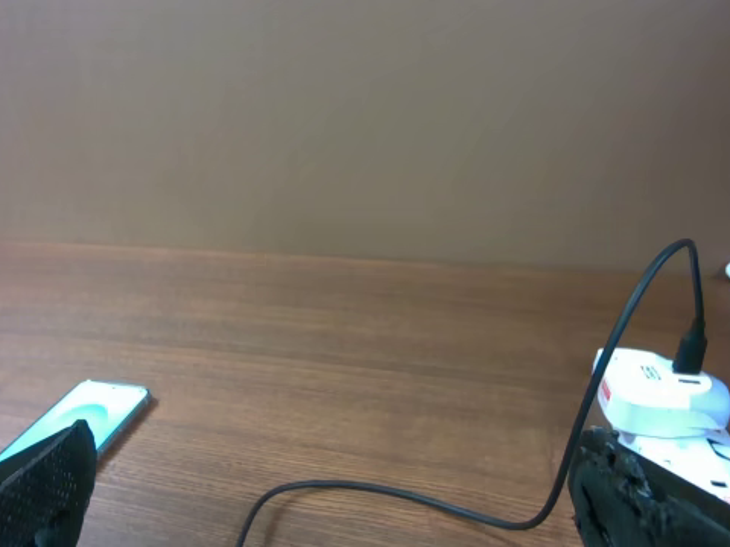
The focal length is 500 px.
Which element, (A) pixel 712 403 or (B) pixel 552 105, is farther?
(B) pixel 552 105

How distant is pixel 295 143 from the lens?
60.7 centimetres

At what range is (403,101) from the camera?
1.869ft

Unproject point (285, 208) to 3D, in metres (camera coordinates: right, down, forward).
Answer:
(-0.106, -0.085, 0.646)

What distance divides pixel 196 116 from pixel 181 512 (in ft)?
1.56

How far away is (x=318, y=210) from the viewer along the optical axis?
64.1 cm

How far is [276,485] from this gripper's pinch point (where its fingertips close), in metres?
0.25

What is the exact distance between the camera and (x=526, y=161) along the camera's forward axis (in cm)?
58.2

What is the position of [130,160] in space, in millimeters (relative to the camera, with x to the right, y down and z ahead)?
(-317, -153, 645)

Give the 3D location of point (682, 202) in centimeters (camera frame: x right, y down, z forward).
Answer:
(35.9, -8.1, 58.0)

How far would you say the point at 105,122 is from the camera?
24.67 inches

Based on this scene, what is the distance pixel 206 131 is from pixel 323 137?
15.3 cm

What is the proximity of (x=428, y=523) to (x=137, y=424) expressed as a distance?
226 millimetres

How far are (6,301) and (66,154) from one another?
224 mm

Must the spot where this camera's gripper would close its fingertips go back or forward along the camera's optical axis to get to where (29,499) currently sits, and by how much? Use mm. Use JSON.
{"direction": "back", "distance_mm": 23}

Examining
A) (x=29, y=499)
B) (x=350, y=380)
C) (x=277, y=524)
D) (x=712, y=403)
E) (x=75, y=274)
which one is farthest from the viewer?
(x=75, y=274)

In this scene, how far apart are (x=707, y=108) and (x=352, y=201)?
0.40 meters

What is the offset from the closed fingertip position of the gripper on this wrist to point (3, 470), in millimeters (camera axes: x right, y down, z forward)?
(-47, -6, -26)

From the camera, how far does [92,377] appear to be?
1.373 ft

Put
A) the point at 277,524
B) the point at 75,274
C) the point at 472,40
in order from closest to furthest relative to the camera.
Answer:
the point at 277,524, the point at 472,40, the point at 75,274

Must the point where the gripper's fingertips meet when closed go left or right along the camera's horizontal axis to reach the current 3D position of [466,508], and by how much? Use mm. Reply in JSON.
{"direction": "right", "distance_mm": 68}

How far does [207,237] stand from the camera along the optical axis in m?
0.68

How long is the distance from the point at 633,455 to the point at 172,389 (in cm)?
39.0

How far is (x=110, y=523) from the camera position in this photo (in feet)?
0.95

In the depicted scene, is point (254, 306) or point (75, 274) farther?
point (75, 274)

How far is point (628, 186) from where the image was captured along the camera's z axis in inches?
22.78
